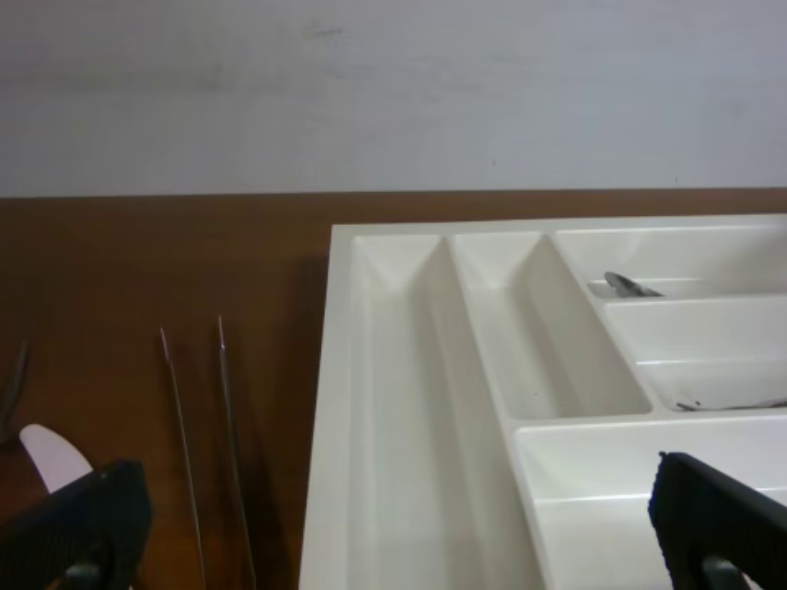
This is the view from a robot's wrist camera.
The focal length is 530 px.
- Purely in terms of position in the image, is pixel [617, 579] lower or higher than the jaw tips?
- lower
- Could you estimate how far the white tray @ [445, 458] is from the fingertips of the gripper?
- around 21.5 centimetres
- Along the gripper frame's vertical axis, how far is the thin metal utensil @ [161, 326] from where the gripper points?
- down: 12.4 centimetres
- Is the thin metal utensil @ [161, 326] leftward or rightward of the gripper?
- left
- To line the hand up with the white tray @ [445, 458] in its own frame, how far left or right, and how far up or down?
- right: 2.3 centimetres, down: 14.3 centimetres
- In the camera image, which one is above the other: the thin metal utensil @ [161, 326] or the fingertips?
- the thin metal utensil @ [161, 326]
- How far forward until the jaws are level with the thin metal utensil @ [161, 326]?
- around 27.6 centimetres
